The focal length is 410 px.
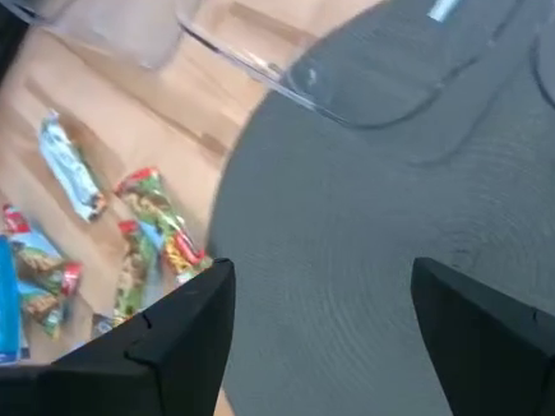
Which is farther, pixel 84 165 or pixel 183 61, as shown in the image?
pixel 84 165

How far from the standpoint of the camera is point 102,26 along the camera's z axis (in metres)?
0.46

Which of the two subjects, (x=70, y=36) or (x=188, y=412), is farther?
(x=70, y=36)

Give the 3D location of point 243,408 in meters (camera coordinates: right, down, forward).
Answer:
(-0.024, 0.144, 0.298)

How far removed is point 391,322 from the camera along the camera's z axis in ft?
0.83

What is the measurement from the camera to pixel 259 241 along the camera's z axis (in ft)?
1.02

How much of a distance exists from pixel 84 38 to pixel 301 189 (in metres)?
0.34

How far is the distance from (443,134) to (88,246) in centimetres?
33.5

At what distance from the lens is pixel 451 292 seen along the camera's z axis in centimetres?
8.3

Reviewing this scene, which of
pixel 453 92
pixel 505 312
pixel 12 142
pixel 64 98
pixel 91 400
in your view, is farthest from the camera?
pixel 12 142

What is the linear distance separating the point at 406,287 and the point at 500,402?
0.624 ft

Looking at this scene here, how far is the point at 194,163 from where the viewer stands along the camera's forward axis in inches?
14.06

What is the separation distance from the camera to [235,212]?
32.7 cm

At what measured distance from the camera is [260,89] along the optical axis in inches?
13.14

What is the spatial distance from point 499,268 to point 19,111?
54.4 cm

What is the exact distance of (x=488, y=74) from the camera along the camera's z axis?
24.7 centimetres

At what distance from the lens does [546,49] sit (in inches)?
9.14

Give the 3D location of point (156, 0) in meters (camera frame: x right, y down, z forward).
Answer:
(-0.120, -0.206, 0.417)

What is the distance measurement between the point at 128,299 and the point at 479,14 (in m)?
0.32

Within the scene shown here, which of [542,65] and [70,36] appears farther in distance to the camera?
[70,36]

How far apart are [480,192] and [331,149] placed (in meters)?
0.10

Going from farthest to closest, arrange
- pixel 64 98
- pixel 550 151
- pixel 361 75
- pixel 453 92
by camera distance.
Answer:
pixel 64 98 → pixel 361 75 → pixel 453 92 → pixel 550 151

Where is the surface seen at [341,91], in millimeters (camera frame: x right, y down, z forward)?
(46, -83, 295)
